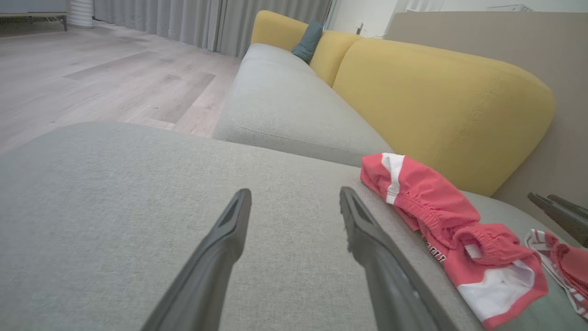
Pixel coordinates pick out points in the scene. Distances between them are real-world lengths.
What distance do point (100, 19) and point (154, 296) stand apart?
4.191 meters

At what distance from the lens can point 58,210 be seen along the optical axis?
198 millimetres

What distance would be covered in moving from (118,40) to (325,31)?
2119 mm

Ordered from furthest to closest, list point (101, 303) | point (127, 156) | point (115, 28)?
point (115, 28), point (127, 156), point (101, 303)

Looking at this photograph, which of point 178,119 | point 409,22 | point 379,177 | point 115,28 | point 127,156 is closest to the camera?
point 127,156

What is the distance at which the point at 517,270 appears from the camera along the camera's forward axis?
0.230m

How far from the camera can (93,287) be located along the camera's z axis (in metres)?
0.157

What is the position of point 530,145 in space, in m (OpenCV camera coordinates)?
(0.687, -0.087, 0.621)

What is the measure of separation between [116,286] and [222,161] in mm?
206

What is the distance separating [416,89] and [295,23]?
2.161 m

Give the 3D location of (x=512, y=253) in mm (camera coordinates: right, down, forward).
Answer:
(232, 83, 228)

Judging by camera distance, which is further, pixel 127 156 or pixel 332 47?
pixel 332 47

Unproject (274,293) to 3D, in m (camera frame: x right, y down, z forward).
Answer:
(-0.016, 0.101, 0.189)

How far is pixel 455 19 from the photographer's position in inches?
41.02

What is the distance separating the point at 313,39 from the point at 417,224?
2272mm

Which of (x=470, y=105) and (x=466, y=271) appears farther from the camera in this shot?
(x=470, y=105)

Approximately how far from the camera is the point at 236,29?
3123 mm

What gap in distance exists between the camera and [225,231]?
8.1 centimetres

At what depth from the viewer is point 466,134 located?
1.934 feet

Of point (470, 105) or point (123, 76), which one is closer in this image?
point (470, 105)

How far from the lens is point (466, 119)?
581 mm

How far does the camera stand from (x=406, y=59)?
0.850m

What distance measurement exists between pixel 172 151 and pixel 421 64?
2.758ft
